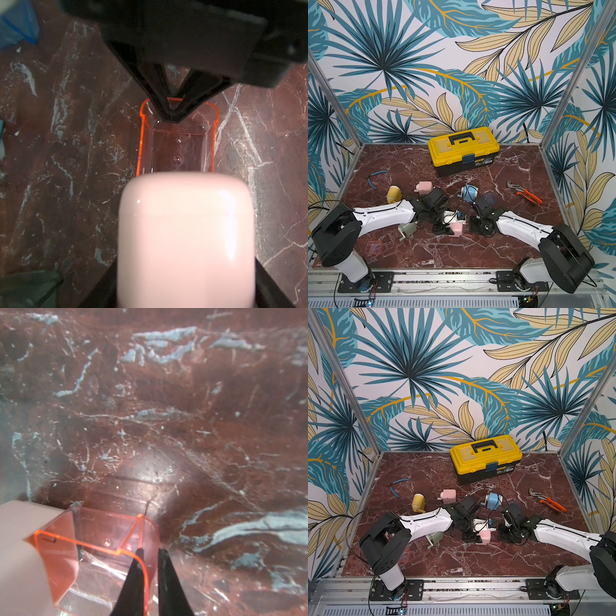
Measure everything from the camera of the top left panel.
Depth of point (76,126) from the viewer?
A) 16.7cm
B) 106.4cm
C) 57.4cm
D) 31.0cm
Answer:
A
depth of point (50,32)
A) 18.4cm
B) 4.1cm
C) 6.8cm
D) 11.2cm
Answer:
A
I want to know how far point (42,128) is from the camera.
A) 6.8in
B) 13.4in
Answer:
A
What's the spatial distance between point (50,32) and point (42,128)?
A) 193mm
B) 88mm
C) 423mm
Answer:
B
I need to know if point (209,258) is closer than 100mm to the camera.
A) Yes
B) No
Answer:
A
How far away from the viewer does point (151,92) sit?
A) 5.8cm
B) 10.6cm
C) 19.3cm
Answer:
B
